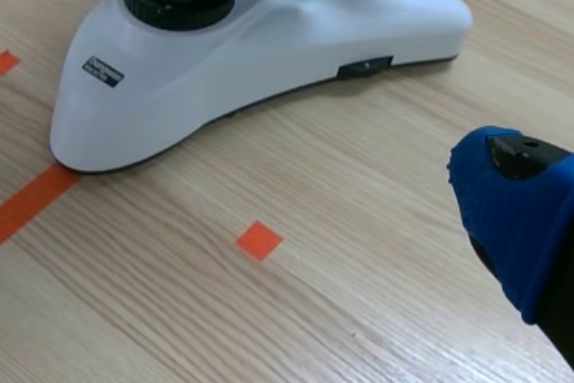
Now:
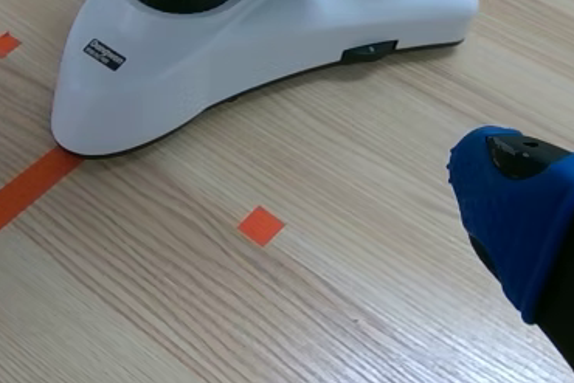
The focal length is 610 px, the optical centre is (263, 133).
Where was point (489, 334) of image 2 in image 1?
[487, 347]
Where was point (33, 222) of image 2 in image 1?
[32, 238]
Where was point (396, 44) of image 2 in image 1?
[391, 60]
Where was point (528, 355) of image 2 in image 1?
[526, 369]
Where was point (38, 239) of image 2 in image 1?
[36, 255]
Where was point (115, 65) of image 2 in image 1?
[113, 82]
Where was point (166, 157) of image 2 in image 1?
[164, 173]
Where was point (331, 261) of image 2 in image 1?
[328, 275]
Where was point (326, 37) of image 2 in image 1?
[322, 53]
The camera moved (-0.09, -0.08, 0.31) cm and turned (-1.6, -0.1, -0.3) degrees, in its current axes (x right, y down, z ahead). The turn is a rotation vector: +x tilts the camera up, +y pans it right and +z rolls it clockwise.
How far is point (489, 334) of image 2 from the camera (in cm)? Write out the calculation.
Match in image 1: (487, 347)
Lens distortion: small
Corrected for the turn = (487, 347) rotated by (1.6, 0.1, 0.3) degrees = (485, 329)
Shift in y = 329 - 334 = -5 px, too small to triangulate
Depth by eye: about 31.2 cm
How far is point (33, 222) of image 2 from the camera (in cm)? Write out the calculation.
Match in image 1: (32, 238)
Lens distortion: small
Corrected for the turn = (32, 238) rotated by (1.6, 0.1, 0.3) degrees = (34, 219)
Shift in y = 219 - 222 = -3 px, too small to triangulate
Depth by eye: about 32.3 cm
